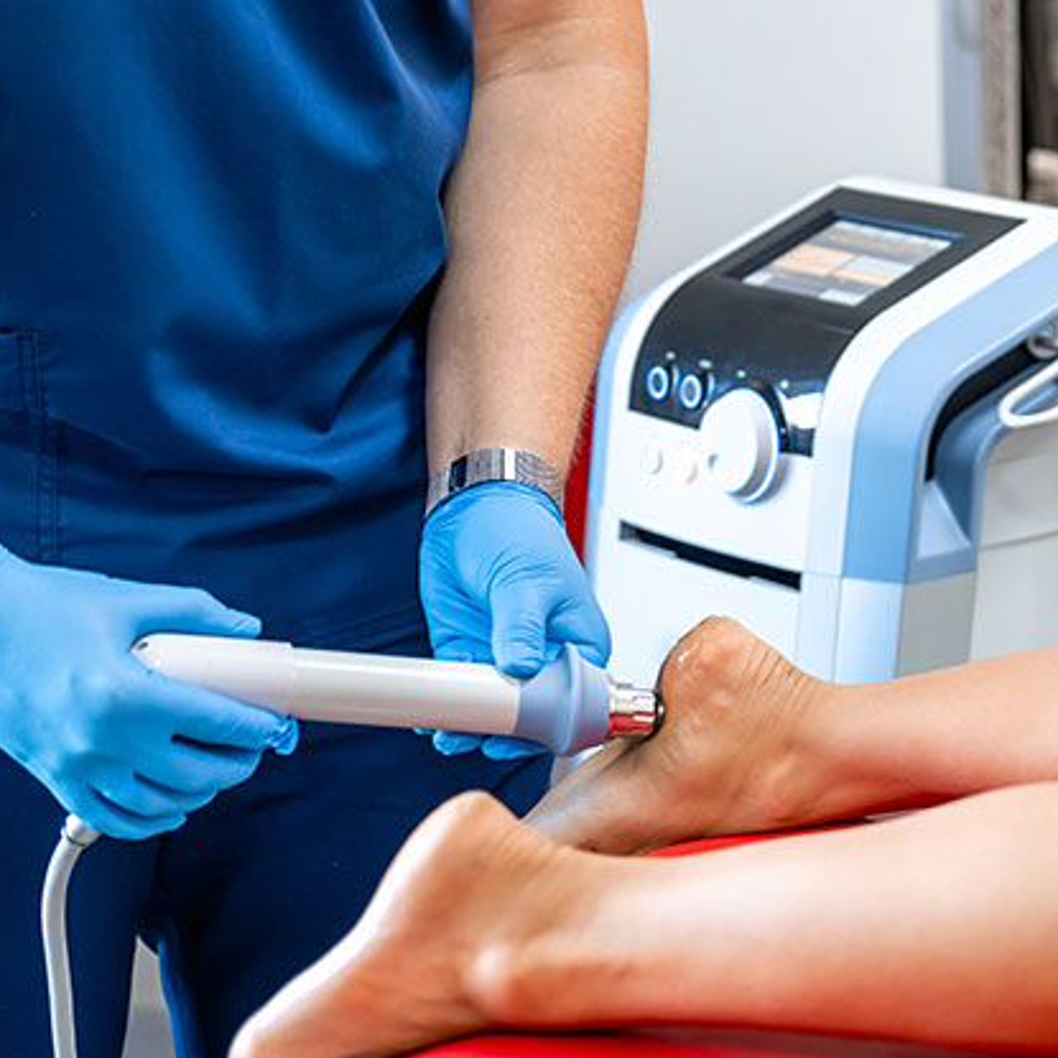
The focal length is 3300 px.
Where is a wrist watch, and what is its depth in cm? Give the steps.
Location: (498, 472)
Endpoints: (432, 478), (562, 472)
Apparent size = √((562 - 432)² + (478 - 472)²) = 130 px
Actual size ≈ 5.8 cm
Distance from the camera = focal length · actual size / apparent size = 3300 · 5.8 / 130 = 147.2 cm
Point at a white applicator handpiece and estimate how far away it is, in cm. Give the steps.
Location: (414, 689)
Endpoints: (133, 653), (659, 715)
Apparent size = √((659 - 133)² + (715 - 653)²) = 530 px
Actual size ≈ 21.4 cm
Distance from the camera = focal length · actual size / apparent size = 3300 · 21.4 / 530 = 133.2 cm
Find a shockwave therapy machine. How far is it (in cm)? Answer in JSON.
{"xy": [883, 439], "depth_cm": 167.3}
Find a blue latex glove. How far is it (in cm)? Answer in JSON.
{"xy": [70, 674], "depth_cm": 128.7}
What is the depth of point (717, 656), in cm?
146.1
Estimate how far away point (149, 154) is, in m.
1.38
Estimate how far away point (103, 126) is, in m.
1.37
